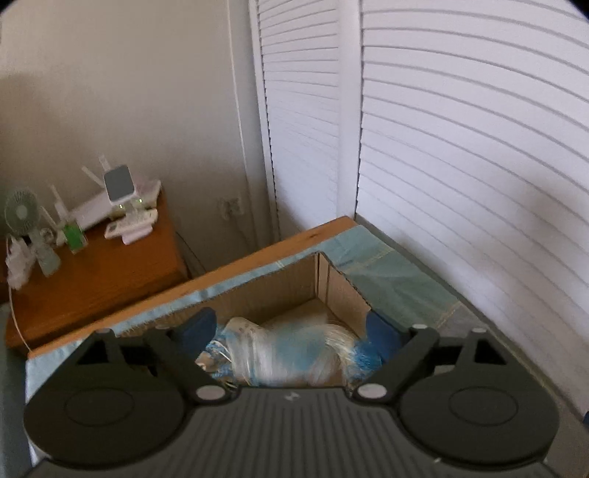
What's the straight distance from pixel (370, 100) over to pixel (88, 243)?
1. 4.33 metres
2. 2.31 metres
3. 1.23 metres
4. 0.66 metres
4
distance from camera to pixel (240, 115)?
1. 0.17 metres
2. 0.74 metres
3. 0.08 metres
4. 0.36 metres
2
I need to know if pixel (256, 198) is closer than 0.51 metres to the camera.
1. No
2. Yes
1
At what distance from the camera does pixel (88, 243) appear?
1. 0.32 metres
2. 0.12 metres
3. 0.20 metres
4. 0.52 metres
4
